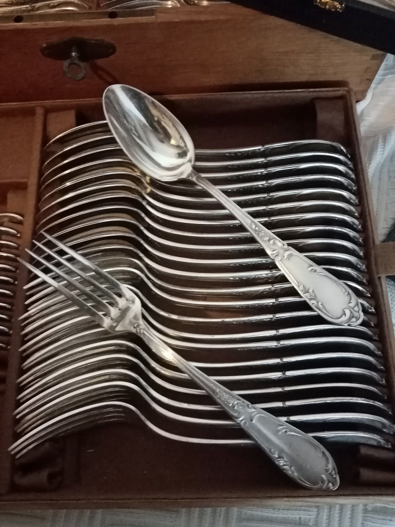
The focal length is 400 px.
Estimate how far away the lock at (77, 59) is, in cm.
25.1
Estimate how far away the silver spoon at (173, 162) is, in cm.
24.8
